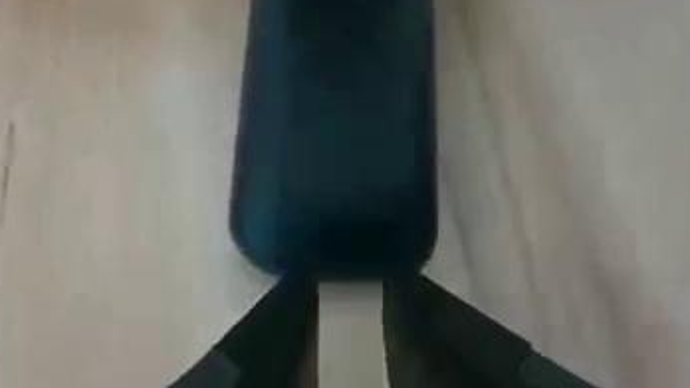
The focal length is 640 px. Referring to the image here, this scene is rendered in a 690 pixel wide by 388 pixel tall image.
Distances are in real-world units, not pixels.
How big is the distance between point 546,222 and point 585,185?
0.01 meters

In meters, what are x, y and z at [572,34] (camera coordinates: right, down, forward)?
(0.056, -0.040, 0.163)

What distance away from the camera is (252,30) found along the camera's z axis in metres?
0.14

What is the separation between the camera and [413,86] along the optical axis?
140 mm

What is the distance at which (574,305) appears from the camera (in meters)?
0.14

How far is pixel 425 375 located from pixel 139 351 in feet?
0.23

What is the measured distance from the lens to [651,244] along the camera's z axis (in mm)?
146

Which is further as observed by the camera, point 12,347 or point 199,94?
point 199,94

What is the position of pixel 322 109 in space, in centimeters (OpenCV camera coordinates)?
(-0.5, -1.8, 13.5)

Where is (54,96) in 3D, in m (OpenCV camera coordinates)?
(-0.068, -0.023, 0.144)

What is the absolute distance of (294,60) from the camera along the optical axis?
138mm

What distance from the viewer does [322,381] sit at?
0.13m

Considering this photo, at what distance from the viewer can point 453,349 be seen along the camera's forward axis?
76mm

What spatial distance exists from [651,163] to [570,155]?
0.062 feet

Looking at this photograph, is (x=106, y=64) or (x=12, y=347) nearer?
(x=12, y=347)

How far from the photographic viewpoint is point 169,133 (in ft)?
0.47

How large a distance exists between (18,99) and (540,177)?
0.397ft

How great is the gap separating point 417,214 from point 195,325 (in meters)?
0.05

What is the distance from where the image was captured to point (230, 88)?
14.9 centimetres

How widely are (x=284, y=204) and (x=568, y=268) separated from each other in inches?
2.47
